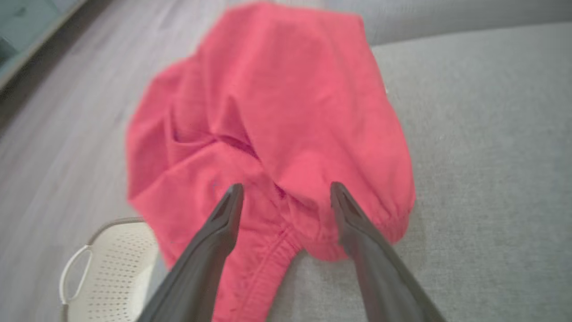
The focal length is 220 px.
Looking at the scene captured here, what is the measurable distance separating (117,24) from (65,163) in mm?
971

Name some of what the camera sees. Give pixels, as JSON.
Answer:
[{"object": "red garment", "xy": [277, 103]}]

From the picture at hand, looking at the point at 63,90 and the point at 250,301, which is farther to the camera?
the point at 63,90

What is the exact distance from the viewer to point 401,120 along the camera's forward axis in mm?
170

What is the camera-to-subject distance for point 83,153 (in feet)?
2.65

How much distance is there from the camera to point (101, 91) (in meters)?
0.97

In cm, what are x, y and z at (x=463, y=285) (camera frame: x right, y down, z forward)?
(9.7, 6.3, 11.5)

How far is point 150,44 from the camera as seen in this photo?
1061mm

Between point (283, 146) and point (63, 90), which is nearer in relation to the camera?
point (283, 146)

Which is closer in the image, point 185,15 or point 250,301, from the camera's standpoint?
point 250,301

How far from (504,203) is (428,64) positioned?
0.13 meters

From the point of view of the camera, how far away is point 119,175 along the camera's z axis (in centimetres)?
72.6

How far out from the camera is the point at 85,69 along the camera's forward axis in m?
1.09

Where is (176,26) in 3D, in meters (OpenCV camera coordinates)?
(-0.561, -0.736, 1.090)

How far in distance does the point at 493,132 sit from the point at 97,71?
1.50m

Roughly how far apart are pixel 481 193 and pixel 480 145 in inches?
1.44

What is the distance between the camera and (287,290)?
0.14 m

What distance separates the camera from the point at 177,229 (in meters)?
0.13
